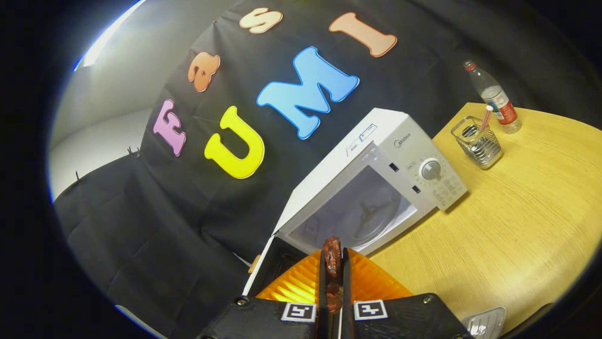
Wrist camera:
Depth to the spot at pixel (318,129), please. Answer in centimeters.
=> 75
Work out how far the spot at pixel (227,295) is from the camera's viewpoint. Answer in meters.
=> 0.74
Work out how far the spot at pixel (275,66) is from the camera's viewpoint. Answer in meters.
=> 0.70
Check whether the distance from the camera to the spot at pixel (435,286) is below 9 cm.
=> no
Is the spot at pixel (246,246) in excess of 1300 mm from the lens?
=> no
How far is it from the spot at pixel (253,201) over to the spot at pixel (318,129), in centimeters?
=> 48
